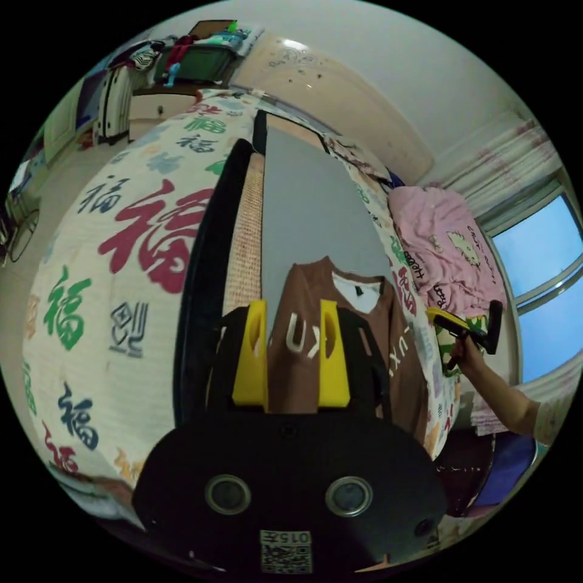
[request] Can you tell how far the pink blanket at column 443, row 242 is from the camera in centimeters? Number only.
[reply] 65.6
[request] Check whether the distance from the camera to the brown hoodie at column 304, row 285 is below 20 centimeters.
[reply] No.
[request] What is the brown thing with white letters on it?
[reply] It is a long-sleeved top, like a sweatshirt.
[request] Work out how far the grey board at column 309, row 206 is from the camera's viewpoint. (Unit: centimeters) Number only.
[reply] 42.9
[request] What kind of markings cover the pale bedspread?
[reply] It is covered in Chinese characters printed in several colours, including red, green and dark blue.
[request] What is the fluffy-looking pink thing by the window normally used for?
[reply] It looks like a blanket, which is normally used to keep someone warm in bed.
